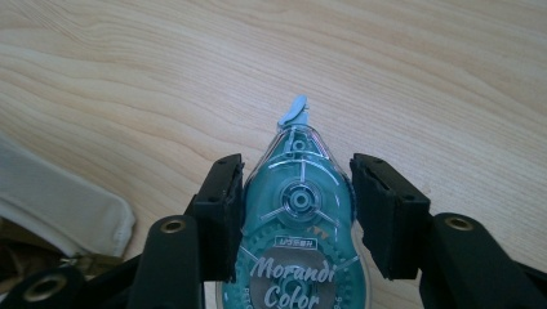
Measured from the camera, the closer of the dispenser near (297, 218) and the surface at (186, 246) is the surface at (186, 246).
